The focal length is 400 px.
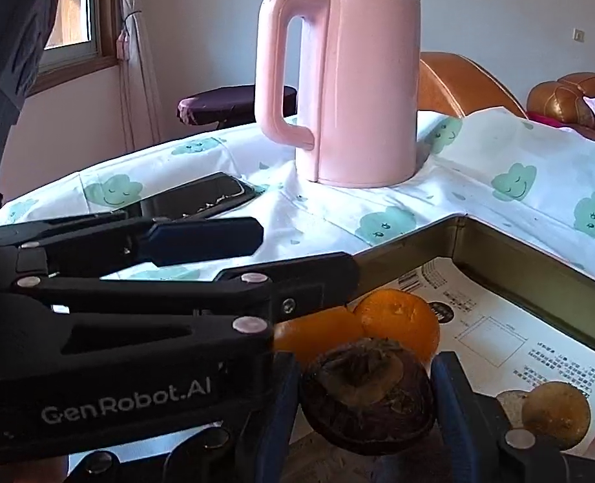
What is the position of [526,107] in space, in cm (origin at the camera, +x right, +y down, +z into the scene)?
(152.0, -94.8, 227.1)

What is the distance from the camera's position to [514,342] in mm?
198

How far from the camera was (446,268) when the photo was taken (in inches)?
10.20

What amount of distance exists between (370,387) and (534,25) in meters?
2.863

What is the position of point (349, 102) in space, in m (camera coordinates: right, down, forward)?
(0.047, -0.136, 0.371)

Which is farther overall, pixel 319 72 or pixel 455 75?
pixel 455 75

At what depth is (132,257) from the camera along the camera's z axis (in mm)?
150

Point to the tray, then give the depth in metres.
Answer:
(552, 261), 0.196 metres

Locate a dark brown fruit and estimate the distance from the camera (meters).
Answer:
[368, 394], 0.100 meters

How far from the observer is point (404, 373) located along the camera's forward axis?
0.335ft

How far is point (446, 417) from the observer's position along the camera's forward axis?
0.087 meters

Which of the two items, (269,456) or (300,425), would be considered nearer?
(269,456)

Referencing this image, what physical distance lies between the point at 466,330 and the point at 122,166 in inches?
14.99

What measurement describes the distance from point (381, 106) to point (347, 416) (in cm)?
33.5

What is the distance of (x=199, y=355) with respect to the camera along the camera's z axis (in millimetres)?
68

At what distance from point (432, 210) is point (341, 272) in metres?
0.226

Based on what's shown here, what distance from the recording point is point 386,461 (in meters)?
0.110

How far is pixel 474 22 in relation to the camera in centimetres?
203.7

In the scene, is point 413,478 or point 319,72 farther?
point 319,72
